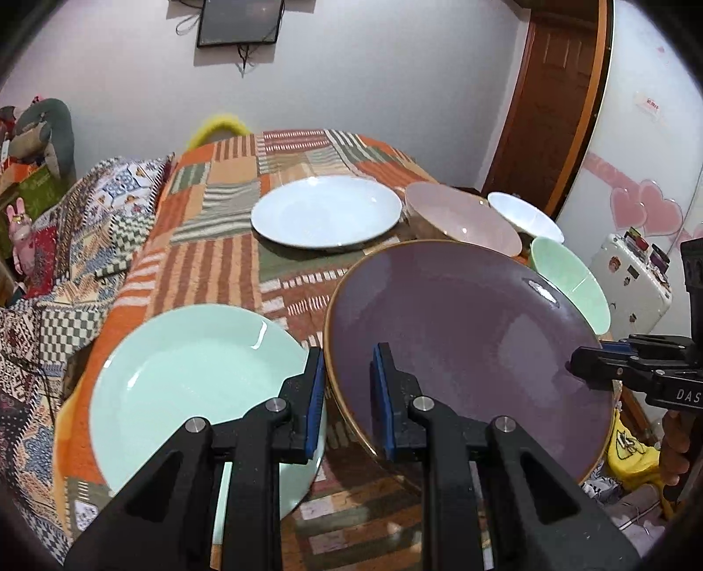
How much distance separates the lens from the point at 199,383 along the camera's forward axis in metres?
0.166

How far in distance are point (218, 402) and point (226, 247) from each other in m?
0.190

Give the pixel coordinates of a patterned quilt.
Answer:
(87, 247)

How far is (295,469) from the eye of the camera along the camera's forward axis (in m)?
0.123

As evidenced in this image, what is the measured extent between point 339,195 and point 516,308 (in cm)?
28.7

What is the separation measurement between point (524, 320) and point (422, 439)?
155mm

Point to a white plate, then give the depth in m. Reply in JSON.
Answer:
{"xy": [326, 211], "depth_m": 0.353}

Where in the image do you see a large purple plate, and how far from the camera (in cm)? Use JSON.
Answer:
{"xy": [474, 342], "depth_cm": 15.2}

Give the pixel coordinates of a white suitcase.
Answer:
[628, 290]

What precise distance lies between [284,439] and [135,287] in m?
0.275

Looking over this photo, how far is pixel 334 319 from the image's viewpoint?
129 millimetres

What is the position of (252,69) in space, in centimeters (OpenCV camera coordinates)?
(-50.1, -107.9, 96.8)

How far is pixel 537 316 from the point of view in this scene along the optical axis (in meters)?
0.172

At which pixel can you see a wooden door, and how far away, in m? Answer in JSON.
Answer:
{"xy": [549, 110], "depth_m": 1.293}

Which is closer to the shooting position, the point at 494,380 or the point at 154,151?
the point at 494,380

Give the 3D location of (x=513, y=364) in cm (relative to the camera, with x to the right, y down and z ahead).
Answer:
(10.4, 5.2, 14.7)

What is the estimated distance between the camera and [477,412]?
11.7cm

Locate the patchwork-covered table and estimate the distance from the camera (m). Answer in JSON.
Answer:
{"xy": [210, 272], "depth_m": 0.258}

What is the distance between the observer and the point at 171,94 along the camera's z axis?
85.6cm

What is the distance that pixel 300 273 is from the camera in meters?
0.258

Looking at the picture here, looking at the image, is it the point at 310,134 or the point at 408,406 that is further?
the point at 310,134

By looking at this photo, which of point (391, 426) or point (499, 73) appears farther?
point (499, 73)

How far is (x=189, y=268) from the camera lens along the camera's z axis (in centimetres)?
25.8
